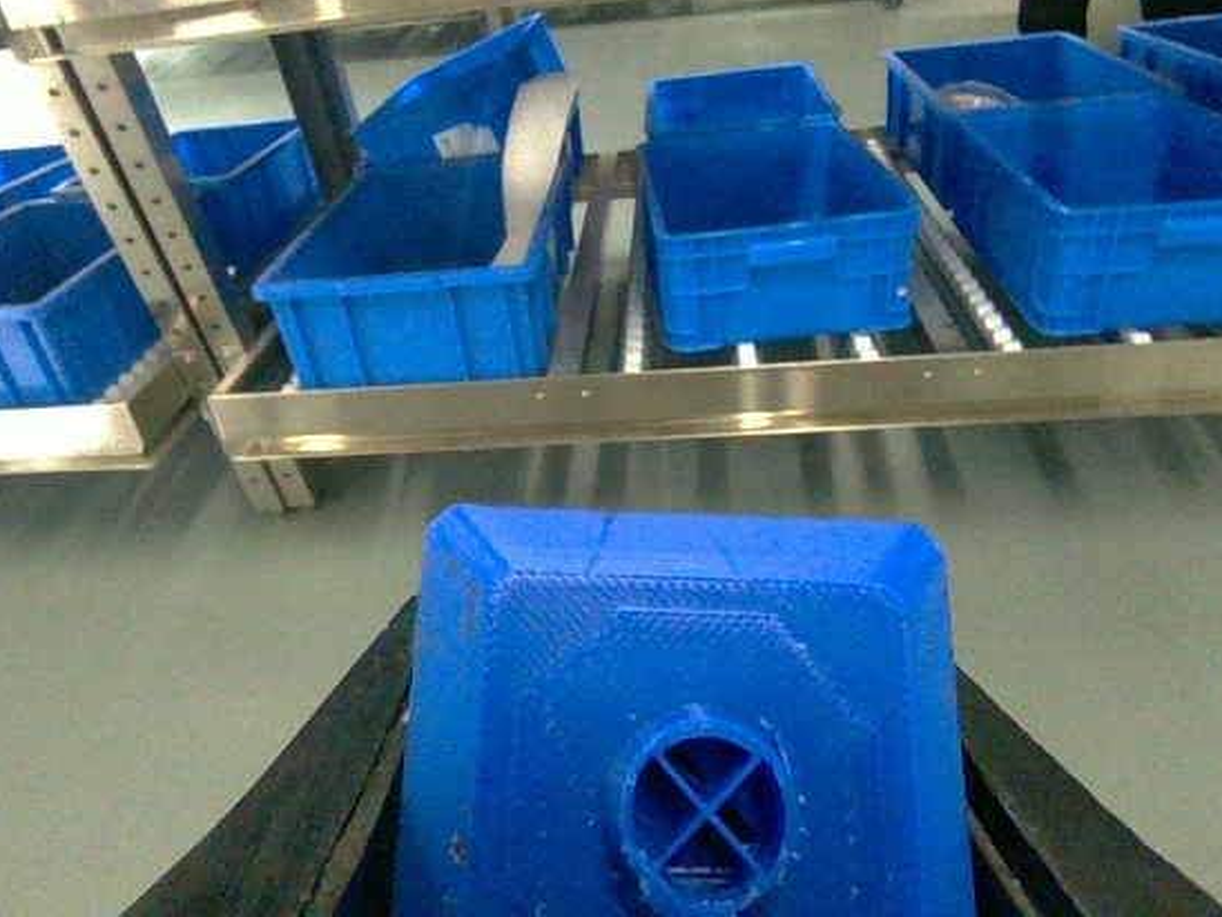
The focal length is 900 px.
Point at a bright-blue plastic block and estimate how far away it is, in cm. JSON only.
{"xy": [681, 703], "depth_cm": 6.7}
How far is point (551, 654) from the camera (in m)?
0.066
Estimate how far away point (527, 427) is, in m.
1.152
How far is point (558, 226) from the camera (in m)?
1.312
